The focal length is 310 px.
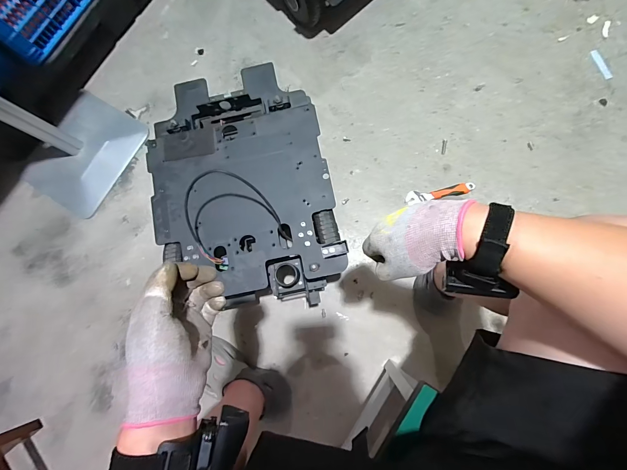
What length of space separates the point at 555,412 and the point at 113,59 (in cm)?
139.1

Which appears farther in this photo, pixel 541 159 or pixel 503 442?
pixel 541 159

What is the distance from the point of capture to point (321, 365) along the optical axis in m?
0.802

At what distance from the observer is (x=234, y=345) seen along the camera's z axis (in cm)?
82.6

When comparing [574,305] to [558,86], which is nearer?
[574,305]

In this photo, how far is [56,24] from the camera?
851 millimetres

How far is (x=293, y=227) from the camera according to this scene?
0.688 meters

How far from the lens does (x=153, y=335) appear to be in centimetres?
26.2

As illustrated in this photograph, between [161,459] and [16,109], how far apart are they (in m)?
0.947

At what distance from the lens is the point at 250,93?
753 mm

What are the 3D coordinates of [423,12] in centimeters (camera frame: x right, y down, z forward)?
(33.1, -67.2, 92.7)

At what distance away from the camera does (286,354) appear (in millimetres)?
804

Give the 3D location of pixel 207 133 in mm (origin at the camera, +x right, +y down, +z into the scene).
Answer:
(-261, -250, 754)

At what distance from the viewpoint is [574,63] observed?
0.872 m

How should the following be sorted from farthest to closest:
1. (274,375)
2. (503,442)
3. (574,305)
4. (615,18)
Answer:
(615,18) → (274,375) → (503,442) → (574,305)

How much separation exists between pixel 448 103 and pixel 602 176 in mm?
449

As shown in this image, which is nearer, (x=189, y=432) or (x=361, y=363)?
(x=189, y=432)

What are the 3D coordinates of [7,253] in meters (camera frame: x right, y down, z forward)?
(-0.957, 0.058, 0.961)

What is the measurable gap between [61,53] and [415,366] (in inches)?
52.20

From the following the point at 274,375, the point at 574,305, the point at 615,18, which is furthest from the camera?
the point at 615,18

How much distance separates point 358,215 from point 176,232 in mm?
465

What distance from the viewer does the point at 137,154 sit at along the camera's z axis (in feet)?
3.123

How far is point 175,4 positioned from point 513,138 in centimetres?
114.6
